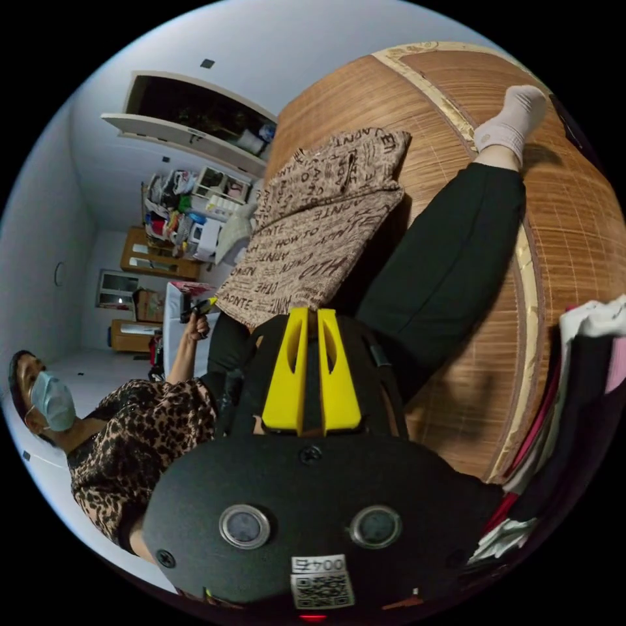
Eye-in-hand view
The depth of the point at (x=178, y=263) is 309.0cm.
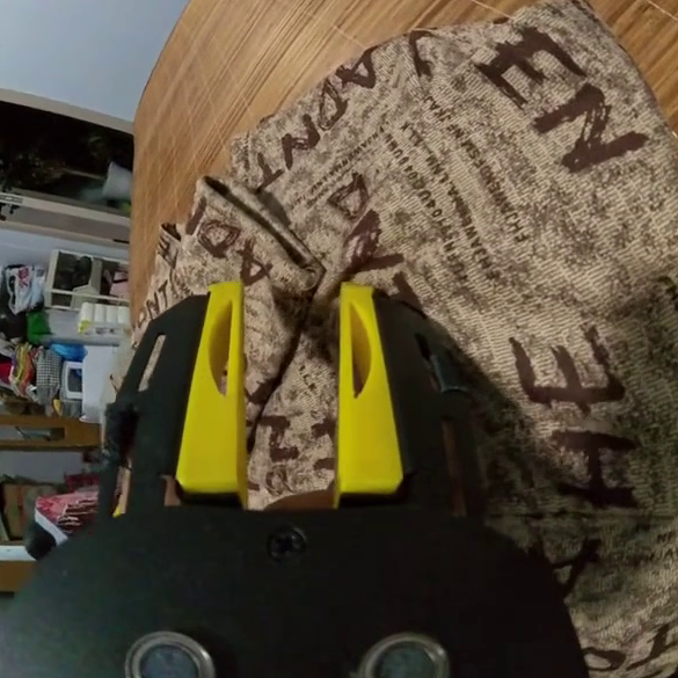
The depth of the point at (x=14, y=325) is 162.7cm.
